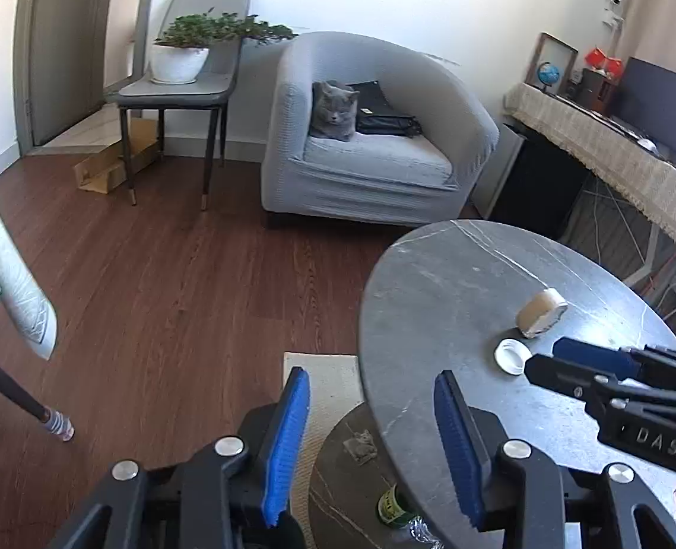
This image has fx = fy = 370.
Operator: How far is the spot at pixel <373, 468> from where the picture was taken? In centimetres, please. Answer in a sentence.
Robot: Relative to the camera, the spot at pixel <373, 468> sits at a depth of 55.0 centimetres.
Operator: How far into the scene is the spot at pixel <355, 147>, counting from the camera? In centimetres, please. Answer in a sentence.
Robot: The z-distance from the camera to the spot at pixel <355, 147> is 102.4 centimetres.
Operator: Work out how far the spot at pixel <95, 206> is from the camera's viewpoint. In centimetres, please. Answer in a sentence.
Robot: Measured from the camera, the spot at pixel <95, 206> is 116.8 centimetres away.
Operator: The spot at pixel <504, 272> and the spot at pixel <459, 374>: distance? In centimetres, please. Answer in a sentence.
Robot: The distance separating the spot at pixel <504, 272> and the spot at pixel <459, 374> is roughly 17.1 centimetres.
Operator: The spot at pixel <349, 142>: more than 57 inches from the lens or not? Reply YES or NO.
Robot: NO
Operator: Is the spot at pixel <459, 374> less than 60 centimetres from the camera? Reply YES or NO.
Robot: YES
